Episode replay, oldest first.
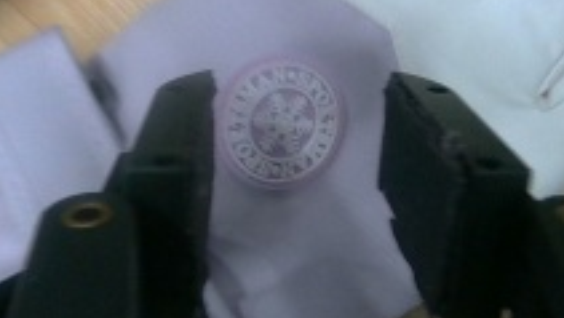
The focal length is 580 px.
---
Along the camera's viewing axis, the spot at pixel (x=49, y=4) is 178 millimeters out.
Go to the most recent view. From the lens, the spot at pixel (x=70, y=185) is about 118 millimeters away.
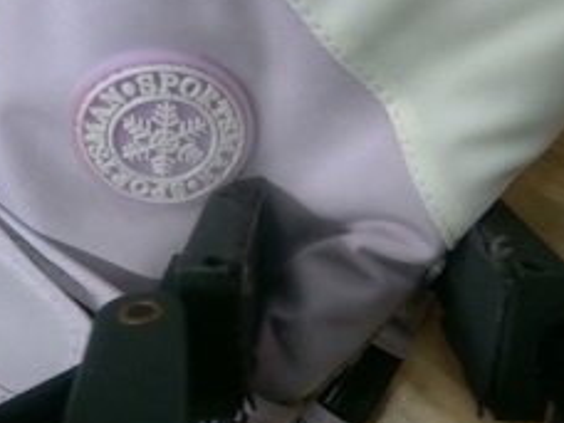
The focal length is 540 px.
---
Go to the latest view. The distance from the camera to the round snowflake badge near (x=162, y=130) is 88 millimeters.
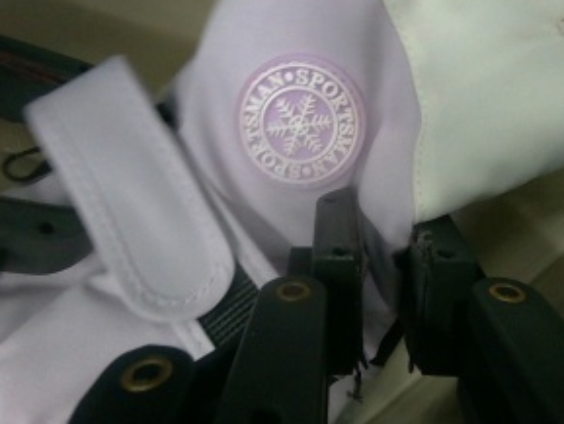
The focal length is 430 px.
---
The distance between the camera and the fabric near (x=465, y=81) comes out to 71 millimeters.
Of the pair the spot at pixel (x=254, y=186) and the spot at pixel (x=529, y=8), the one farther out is the spot at pixel (x=254, y=186).
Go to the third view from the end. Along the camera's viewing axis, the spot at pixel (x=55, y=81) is 122 millimeters out.
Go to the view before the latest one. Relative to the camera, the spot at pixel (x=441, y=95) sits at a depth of 78 millimeters.
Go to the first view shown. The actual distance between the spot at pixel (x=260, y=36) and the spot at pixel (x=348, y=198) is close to 41 millimeters.
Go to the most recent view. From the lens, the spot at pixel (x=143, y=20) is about 182 millimeters away.
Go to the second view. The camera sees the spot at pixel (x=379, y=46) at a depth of 78 millimeters.
